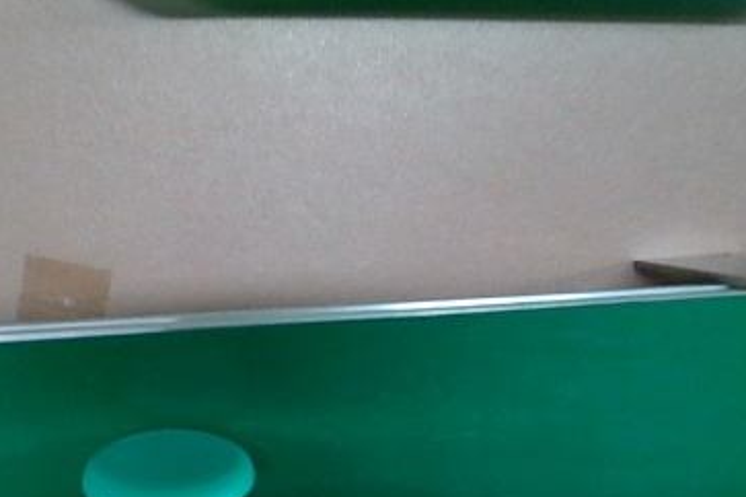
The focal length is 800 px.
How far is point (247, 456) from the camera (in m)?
0.191
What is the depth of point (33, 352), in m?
0.198
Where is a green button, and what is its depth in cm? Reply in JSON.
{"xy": [161, 479], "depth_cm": 17.8}
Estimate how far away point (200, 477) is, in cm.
17.9
